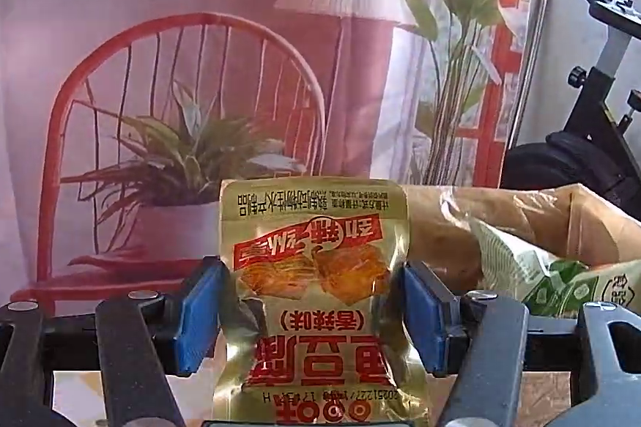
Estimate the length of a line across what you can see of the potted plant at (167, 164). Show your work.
Physical size ≈ 22.6 cm
Edges: (94, 236), (219, 114)
Size in pixels = √((219 − 94)² + (236 − 114)²) = 175 px
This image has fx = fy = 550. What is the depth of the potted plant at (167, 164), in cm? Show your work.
Distance = focal length × physical size / size in pixels = 550 × 22.6 / 175 = 71.0 cm
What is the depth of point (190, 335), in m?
0.102
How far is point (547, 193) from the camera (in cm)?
42.6
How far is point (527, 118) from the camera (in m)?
1.612
